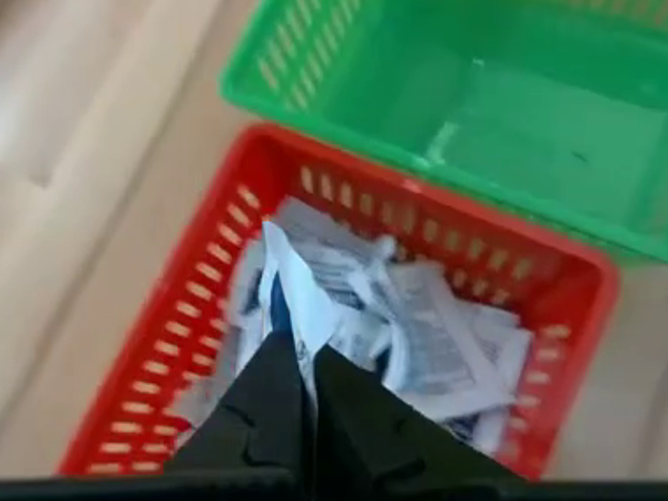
1. what depth is point (459, 431) at
In centimeters, please. Return JSON.
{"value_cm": 16.3}
2. What's the z-distance of point (603, 69) from the camera in centimeters? Return JSON.
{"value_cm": 22.9}
3. Report the depth value at point (515, 201). In centimeters, please. Return JSON.
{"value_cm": 16.1}
